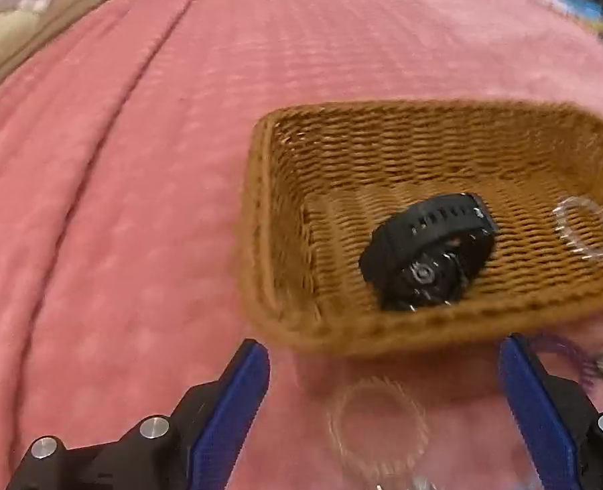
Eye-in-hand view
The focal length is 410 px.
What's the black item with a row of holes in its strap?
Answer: It's a wristwatch, lying with its strap curled up.
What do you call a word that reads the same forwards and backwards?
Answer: A palindrome
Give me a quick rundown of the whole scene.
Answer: A brown wicker basket sits on a pink fabric surface, with a black watch and a clear beaded-looking ring inside it. A few more ring-shaped items lie on the fabric in front of it. Two blue-padded gripper fingers show at the bottom of the view.
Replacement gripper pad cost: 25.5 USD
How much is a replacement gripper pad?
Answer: 25.5 USD
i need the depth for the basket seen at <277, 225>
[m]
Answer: 0.213 metres.
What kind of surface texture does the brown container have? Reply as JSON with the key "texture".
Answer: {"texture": "woven"}
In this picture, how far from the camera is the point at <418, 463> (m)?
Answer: 0.167 metres.
